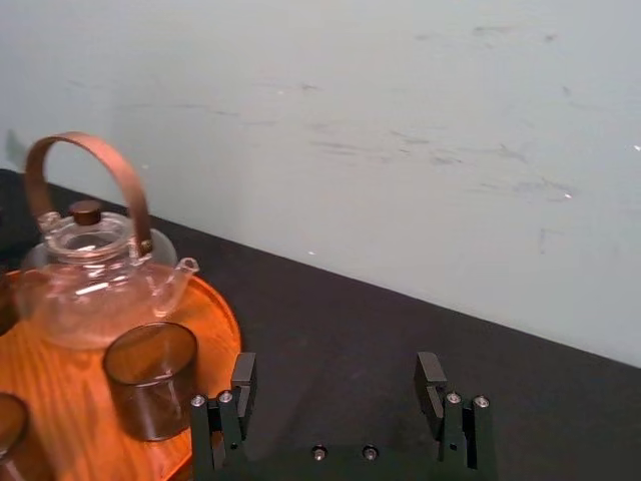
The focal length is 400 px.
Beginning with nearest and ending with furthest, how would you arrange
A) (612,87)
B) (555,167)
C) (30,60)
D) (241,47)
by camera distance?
(612,87)
(555,167)
(241,47)
(30,60)

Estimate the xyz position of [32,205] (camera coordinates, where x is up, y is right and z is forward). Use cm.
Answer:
(3.8, -27.2, 36.5)

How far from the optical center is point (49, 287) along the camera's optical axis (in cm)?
33.5

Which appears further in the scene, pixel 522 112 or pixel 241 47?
pixel 241 47

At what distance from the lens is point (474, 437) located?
0.468 ft

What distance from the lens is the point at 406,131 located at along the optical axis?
1.322 feet

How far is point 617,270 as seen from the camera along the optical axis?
0.367 metres

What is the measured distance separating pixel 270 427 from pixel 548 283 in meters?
0.305

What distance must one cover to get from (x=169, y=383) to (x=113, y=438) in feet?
0.247

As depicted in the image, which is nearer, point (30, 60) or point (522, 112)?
point (522, 112)

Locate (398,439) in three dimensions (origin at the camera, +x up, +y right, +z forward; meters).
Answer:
(-0.149, 0.058, 0.303)

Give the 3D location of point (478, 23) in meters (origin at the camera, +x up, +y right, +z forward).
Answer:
(0.193, 0.134, 0.337)

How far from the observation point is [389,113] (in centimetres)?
40.3

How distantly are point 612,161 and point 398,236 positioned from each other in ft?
0.693

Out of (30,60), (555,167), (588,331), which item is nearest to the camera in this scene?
(555,167)

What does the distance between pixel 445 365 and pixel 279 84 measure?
13.69 inches

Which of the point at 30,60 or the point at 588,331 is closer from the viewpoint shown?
the point at 588,331

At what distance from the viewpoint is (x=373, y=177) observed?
0.441 metres

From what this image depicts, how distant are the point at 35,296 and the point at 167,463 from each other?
0.189 m

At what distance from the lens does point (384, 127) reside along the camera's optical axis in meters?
0.411

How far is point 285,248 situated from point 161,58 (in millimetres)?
295

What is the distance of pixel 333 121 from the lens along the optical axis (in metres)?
0.435

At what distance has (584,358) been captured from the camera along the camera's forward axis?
1.292 ft
